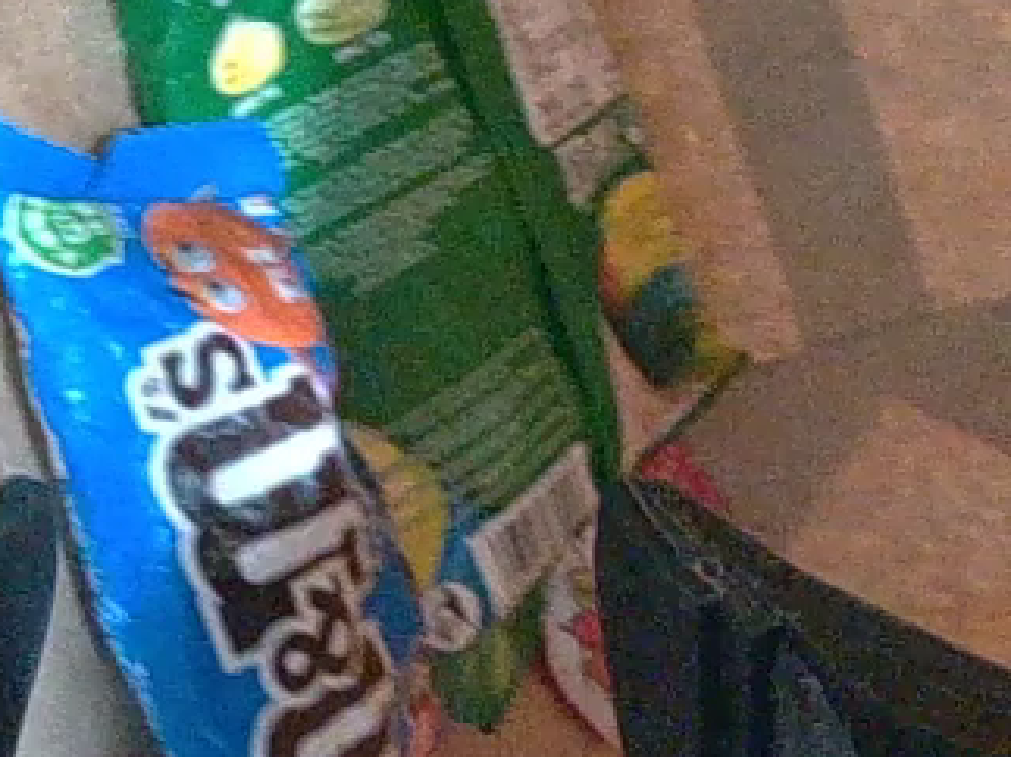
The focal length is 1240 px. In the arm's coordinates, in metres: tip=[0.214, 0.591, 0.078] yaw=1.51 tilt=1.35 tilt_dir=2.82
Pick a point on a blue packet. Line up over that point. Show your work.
Blue packet: pixel (236, 505)
Going straight down, the gripper lands at: (199, 523)
Gap right in the picture ≈ 0.005 m
Gap up in the picture ≈ 0.003 m
Picture right, in the arm's axes = (cos(yaw), sin(yaw)) = (cos(1.51), sin(1.51)) = (0.061, 0.998)
Picture up, in the arm's axes = (-sin(yaw), cos(yaw)) = (-0.998, 0.061)
Move = gap right × picture right + gap up × picture up = 0.005 × (0.061, 0.998) + 0.003 × (-0.998, 0.061) = (-0.003, 0.005) m
Goal = tip + move = (0.214, 0.591) + (-0.003, 0.005) = (0.211, 0.596) m
Length of the move = √((-0.003)² + 0.005²) = 0.006 m
Lined up already (within 0.02 m)? 0.006 < 0.02, so yes
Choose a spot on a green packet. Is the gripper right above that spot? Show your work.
Green packet: pixel (377, 129)
Going straight down, the gripper lands at: (199, 523)
Gap right in the picture ≈ 0.036 m
Gap up in the picture ≈ 0.076 m
Picture right, in the arm's axes = (cos(yaw), sin(yaw)) = (cos(1.51), sin(1.51)) = (0.061, 0.998)
Picture up, in the arm's axes = (-sin(yaw), cos(yaw)) = (-0.998, 0.061)
Move = gap right × picture right + gap up × picture up = 0.036 × (0.061, 0.998) + 0.076 × (-0.998, 0.061) = (-0.074, 0.041) m
Goal = tip + move = (0.214, 0.591) + (-0.074, 0.041) = (0.140, 0.632) m
Length of the move = √((-0.074)² + 0.041²) = 0.085 m
Lined up (within 0.02 m)? 0.085 ≥ 0.02, so no
